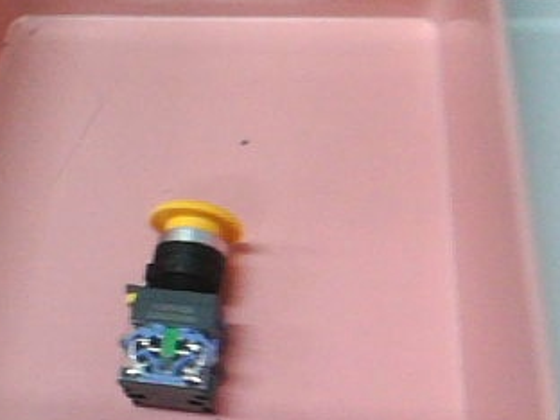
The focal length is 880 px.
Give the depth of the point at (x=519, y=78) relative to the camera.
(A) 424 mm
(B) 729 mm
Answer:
A
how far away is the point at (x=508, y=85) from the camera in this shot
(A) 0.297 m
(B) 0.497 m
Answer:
A
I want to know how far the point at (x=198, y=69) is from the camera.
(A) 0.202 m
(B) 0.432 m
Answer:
B
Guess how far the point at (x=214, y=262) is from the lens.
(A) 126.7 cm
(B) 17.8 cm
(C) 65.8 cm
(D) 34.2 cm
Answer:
D
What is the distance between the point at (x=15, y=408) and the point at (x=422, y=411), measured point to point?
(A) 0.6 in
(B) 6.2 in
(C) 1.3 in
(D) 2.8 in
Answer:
B
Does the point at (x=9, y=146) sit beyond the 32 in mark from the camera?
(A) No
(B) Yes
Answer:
A
